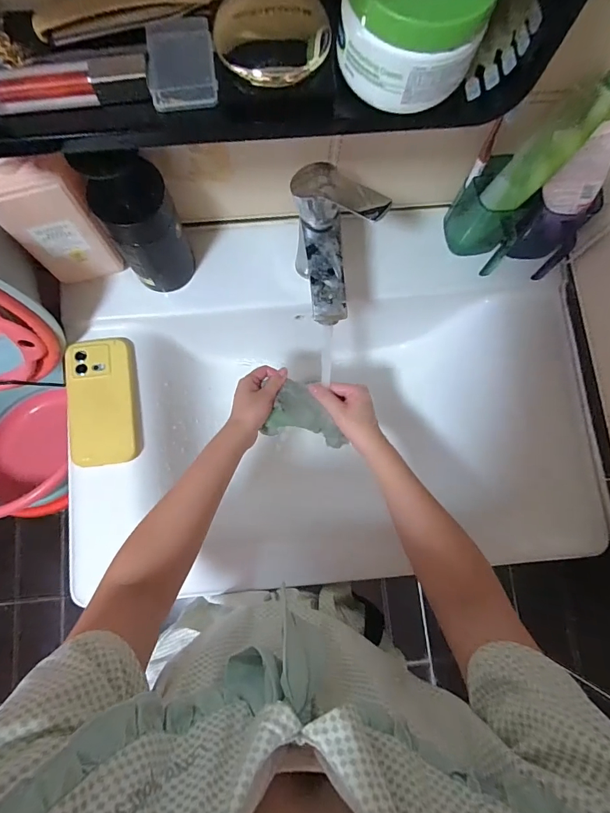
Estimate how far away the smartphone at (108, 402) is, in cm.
53.0
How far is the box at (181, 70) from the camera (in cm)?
27.6
